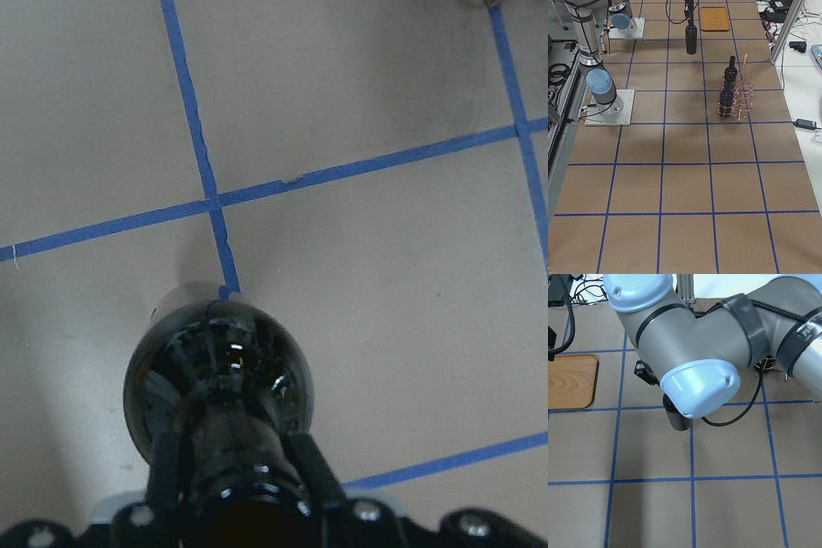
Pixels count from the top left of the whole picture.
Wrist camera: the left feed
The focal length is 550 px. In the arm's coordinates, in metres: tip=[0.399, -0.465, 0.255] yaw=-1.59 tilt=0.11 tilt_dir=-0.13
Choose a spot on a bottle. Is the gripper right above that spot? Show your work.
Bottle: pixel (220, 383)
Where the gripper would land: (234, 466)
Offset right in the image ≈ -0.002 m
Offset up in the image ≈ 0.020 m
Image right, in the arm's axes = (cos(yaw), sin(yaw)) = (cos(-1.59), sin(-1.59)) = (-0.019, -1.000)
Image up, in the arm's axes = (-sin(yaw), cos(yaw)) = (1.000, -0.019)
Move = offset right × image right + offset up × image up = -0.002 × (-0.019, -1.000) + 0.020 × (1.000, -0.019) = (0.020, 0.002) m
Target = tip + move = (0.399, -0.465) + (0.020, 0.002) = (0.419, -0.463) m
Length of the move = √(0.020² + 0.002²) = 0.02010 m
Lined up (within 0.02 m)? 0.02010 ≥ 0.02, so no
